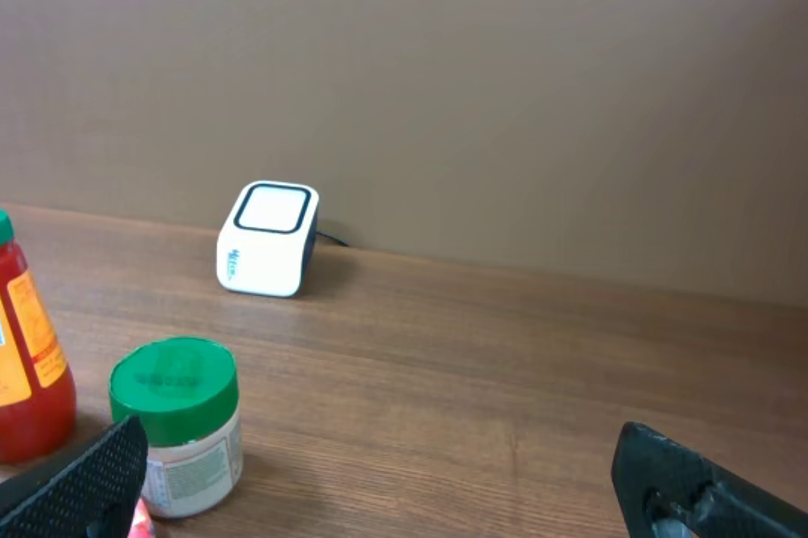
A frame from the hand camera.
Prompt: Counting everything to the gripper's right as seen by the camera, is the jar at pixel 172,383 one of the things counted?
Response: no

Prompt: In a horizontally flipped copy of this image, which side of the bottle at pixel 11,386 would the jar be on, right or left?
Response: left

